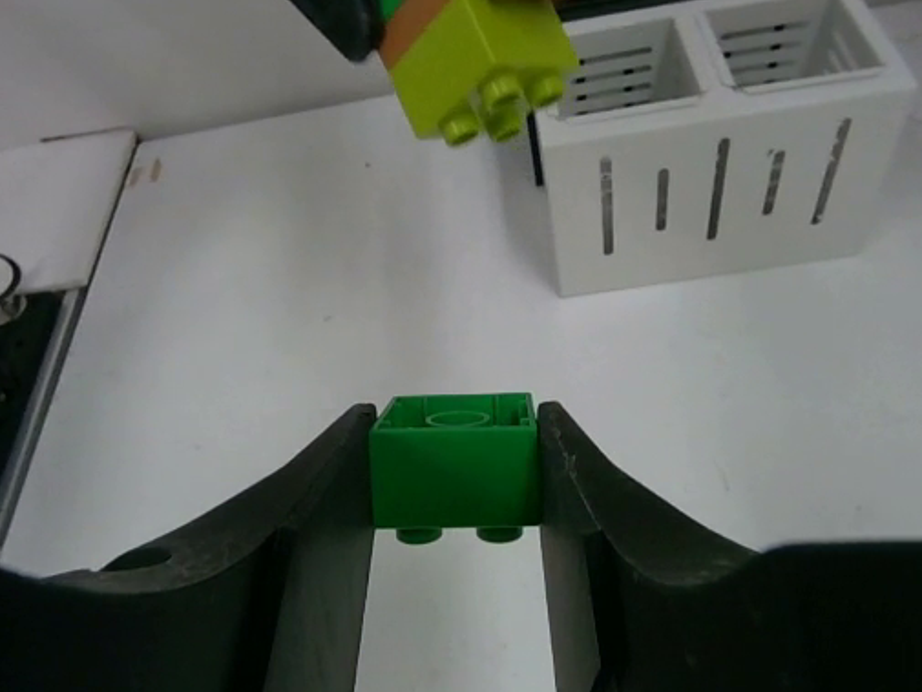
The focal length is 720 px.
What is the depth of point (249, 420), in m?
0.454
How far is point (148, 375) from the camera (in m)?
0.489
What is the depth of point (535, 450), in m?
0.134
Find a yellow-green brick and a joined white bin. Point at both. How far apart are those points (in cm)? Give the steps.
Yellow-green brick: at (492, 57), depth ≈ 15.4 cm
Joined white bin: at (720, 137), depth ≈ 37.0 cm
Gap in the image plane ≈ 12.6 cm
Depth gap = 37.0 − 15.4 = 21.6 cm
Straight-line distance = √(gap in the image plane² + depth gap²) = √(12.6² + 21.6²) = 25.0 cm
